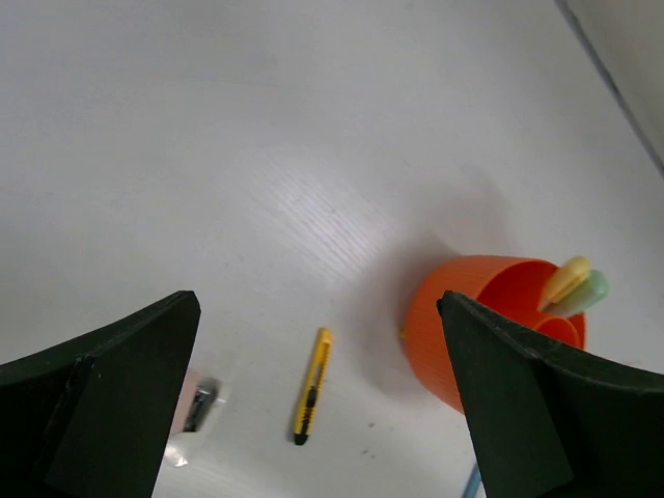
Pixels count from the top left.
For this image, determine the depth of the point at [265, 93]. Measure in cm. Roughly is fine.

33 centimeters

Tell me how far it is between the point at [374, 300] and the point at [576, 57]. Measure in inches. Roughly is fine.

15 inches

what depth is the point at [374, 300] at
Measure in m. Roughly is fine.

0.38 meters

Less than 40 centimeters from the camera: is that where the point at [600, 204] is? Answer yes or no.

no

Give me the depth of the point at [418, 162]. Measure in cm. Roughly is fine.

39 centimeters

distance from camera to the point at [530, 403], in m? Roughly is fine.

0.08 meters

